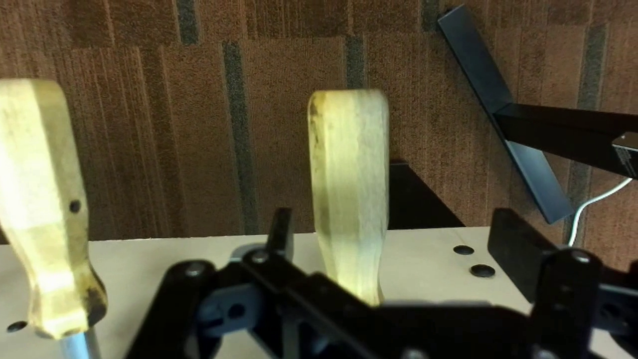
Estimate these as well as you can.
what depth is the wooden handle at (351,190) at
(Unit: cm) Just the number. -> 15.8
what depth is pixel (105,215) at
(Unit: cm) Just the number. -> 108.7
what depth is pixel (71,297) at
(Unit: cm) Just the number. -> 18.5
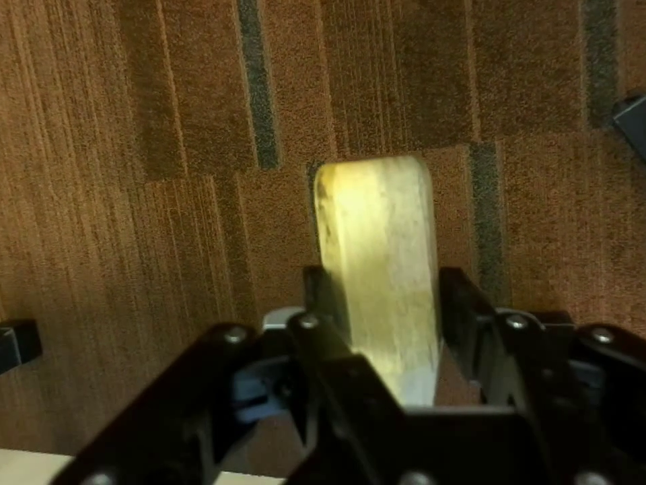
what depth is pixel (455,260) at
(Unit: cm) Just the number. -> 98.9
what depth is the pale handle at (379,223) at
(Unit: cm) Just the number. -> 14.5
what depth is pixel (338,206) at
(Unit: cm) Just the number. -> 14.6
